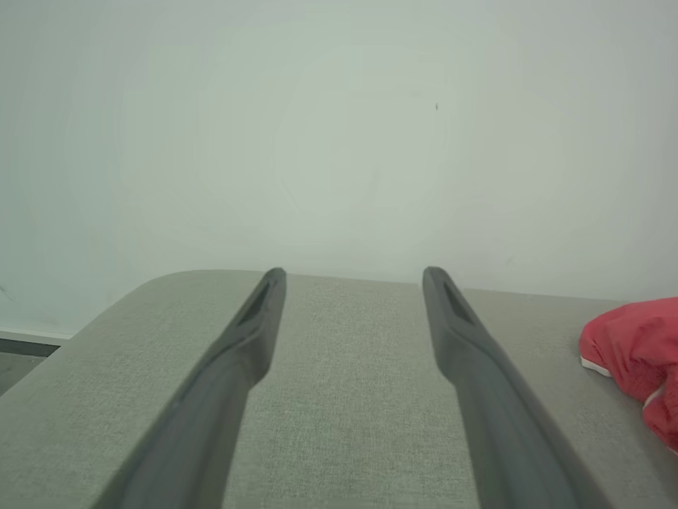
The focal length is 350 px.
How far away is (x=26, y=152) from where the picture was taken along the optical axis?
0.618 m

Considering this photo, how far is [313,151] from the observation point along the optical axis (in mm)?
585

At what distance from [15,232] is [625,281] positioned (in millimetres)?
1198

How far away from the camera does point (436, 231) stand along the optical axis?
2.022 feet

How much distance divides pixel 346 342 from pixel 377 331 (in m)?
0.040

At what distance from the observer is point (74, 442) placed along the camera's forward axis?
24.3 centimetres

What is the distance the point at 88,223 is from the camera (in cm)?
65.6

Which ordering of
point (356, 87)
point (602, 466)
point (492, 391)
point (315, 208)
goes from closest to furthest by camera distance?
1. point (492, 391)
2. point (602, 466)
3. point (356, 87)
4. point (315, 208)

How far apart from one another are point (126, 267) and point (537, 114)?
0.793 metres

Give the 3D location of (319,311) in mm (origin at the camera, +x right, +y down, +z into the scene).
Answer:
(-21, 66, 397)

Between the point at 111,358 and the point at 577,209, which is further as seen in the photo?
the point at 577,209

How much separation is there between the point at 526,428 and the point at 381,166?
0.559 m

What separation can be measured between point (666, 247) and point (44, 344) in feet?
4.261

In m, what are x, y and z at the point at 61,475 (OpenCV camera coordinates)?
(-0.187, 0.149, 0.220)

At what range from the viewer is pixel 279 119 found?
1.878 ft

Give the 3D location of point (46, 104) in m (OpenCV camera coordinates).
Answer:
(-0.498, -0.256, 0.589)

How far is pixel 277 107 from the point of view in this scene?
22.30 inches

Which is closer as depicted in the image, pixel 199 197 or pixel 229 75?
pixel 229 75

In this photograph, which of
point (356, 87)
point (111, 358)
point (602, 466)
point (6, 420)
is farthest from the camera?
point (356, 87)

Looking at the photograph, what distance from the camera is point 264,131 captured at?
1.902ft

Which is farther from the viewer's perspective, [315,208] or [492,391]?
[315,208]

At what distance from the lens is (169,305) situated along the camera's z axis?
16.52 inches

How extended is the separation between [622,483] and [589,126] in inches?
21.21
